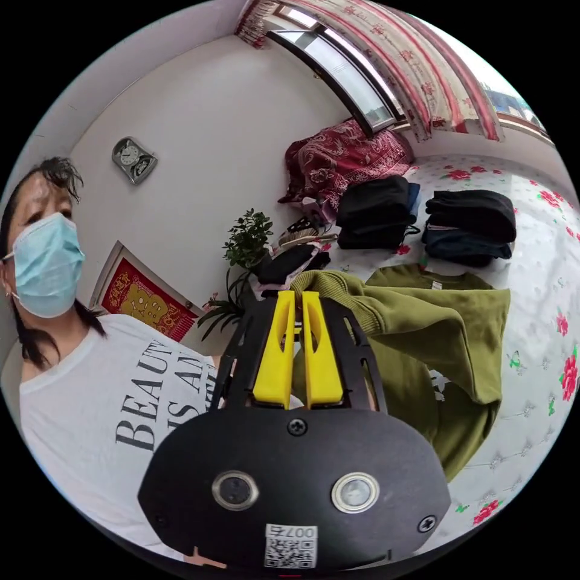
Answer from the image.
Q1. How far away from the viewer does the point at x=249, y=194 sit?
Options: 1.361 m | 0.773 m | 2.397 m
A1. 1.361 m

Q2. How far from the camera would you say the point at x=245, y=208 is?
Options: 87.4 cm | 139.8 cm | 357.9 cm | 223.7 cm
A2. 139.8 cm

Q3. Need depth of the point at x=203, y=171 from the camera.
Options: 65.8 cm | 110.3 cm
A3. 110.3 cm

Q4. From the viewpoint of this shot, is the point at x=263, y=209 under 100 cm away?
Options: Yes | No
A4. No

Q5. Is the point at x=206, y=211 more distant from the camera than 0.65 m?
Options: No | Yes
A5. Yes

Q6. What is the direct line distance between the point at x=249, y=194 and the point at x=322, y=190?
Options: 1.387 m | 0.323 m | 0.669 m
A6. 0.669 m

